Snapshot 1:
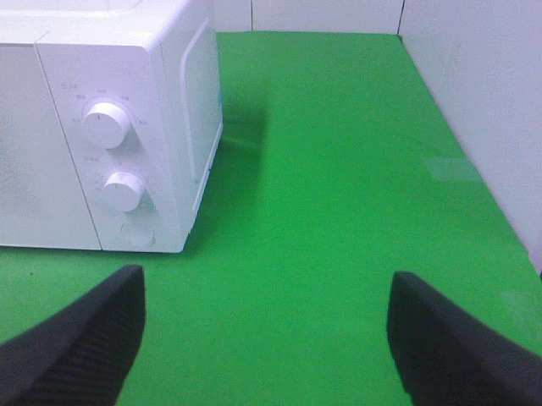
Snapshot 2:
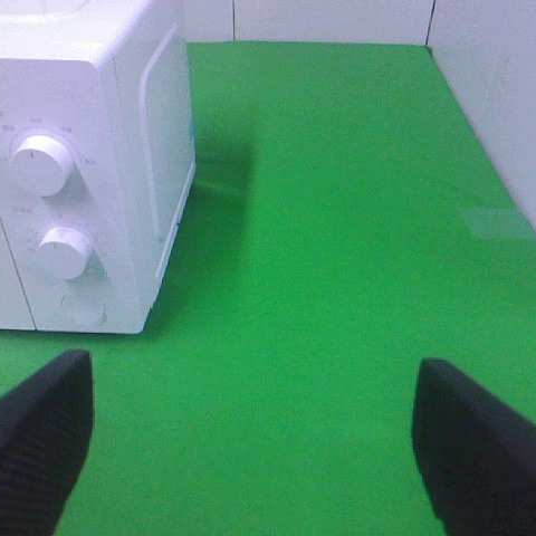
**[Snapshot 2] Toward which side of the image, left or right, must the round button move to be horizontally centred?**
Right

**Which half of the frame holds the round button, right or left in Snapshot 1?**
Left

